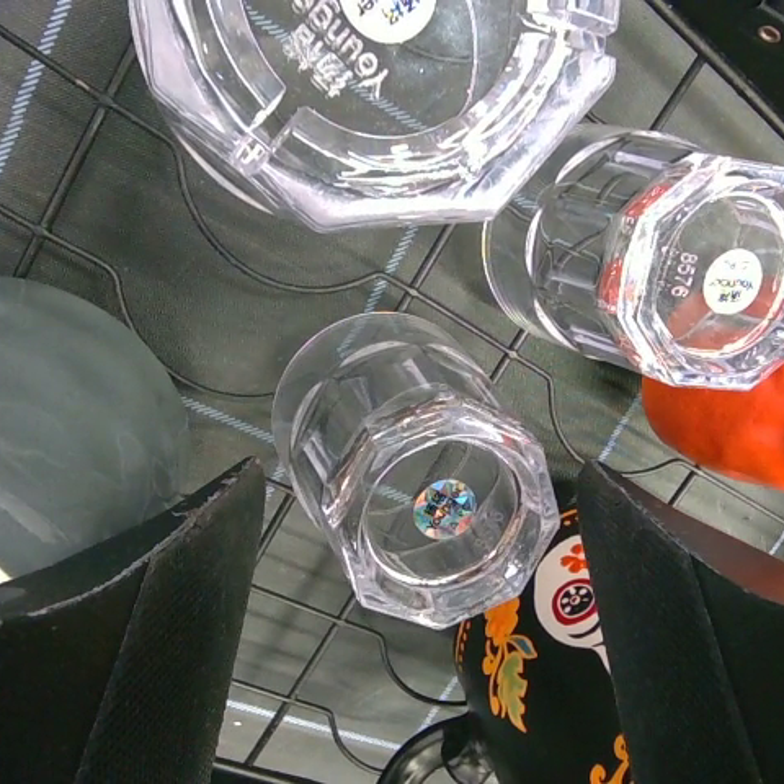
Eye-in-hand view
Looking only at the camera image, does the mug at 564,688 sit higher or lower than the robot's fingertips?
lower
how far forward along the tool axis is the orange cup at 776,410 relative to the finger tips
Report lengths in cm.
2.2 cm
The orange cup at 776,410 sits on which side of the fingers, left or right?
right
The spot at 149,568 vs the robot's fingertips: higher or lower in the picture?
lower
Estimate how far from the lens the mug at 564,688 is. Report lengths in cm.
16.4 cm
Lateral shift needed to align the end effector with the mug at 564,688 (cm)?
right by 3.6 cm
